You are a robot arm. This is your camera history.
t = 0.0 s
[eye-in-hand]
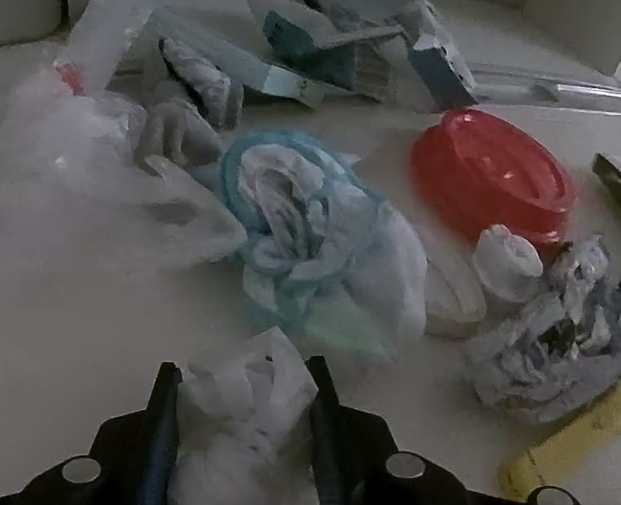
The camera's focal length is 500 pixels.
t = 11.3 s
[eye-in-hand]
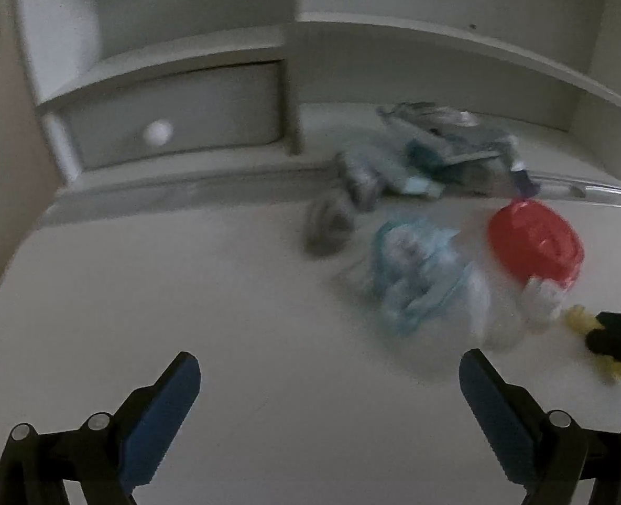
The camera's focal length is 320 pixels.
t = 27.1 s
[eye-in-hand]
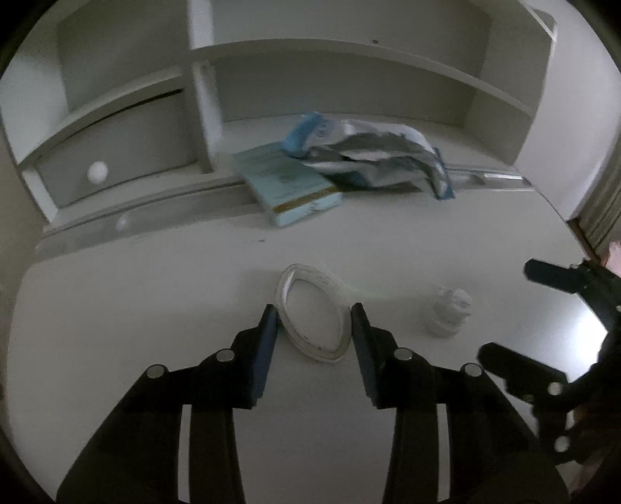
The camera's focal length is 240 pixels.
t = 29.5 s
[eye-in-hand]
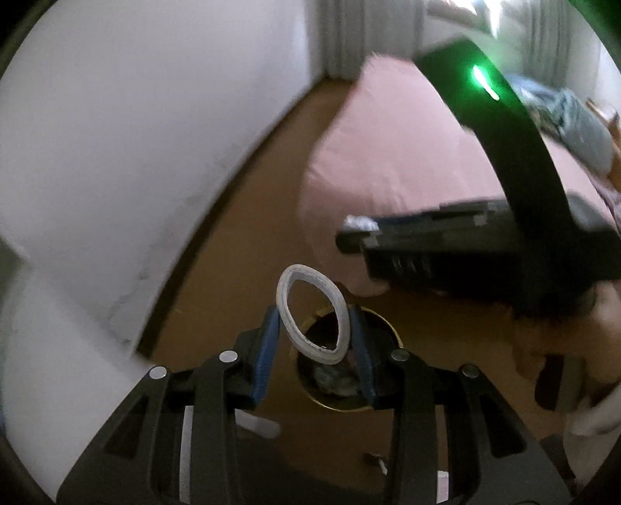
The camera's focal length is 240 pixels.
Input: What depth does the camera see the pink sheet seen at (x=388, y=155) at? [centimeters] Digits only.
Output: 53
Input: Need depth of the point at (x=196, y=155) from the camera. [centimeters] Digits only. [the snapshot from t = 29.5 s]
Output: 77
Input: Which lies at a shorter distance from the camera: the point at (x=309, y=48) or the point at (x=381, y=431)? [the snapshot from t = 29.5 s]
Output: point at (x=381, y=431)
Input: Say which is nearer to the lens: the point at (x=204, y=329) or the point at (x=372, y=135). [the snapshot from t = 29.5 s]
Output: point at (x=372, y=135)
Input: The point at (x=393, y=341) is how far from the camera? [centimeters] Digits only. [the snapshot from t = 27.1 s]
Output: 9
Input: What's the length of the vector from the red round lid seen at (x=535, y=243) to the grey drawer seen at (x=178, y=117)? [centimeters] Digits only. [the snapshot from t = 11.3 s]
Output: 31
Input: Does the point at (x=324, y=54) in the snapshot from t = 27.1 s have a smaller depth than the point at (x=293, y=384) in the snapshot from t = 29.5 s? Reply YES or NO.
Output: YES
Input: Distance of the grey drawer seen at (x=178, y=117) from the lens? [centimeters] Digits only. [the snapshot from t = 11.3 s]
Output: 27
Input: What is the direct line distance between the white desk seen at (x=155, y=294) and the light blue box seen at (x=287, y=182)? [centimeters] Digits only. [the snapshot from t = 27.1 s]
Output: 13
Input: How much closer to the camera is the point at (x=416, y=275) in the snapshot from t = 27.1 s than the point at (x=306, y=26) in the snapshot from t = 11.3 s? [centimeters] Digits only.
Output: 5
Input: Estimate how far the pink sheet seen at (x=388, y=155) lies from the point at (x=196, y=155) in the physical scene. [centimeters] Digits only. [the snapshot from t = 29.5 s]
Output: 68
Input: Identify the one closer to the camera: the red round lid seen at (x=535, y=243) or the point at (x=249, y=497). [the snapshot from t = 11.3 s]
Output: point at (x=249, y=497)
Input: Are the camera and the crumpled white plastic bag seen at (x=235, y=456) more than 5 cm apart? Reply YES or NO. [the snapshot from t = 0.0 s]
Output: YES
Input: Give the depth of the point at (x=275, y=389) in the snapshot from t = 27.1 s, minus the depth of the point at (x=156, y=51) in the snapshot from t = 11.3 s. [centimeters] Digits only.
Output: -15
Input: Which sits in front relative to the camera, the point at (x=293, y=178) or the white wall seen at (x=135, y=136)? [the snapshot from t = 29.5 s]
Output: white wall seen at (x=135, y=136)
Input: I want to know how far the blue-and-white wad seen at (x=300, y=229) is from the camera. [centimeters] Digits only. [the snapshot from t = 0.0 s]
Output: 14
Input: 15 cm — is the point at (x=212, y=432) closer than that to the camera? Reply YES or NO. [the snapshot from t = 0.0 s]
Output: YES
